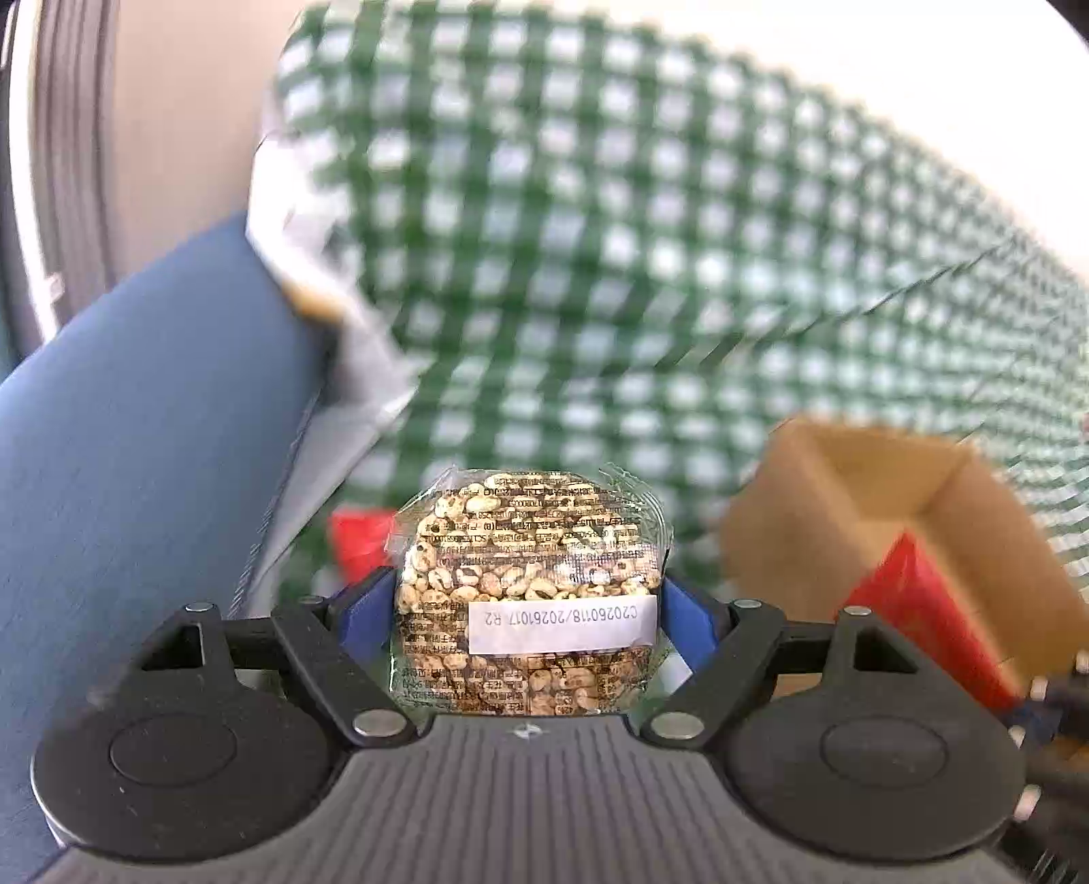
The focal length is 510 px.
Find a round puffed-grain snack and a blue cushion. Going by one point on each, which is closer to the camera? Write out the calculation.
Round puffed-grain snack: pixel (525, 545), depth ~ 12.4 cm
Blue cushion: pixel (137, 443), depth ~ 18.2 cm
Compare the depths: 12.4 < 18.2
Closer to the camera: round puffed-grain snack
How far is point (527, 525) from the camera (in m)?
0.128
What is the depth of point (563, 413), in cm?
50.6
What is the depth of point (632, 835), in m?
0.041
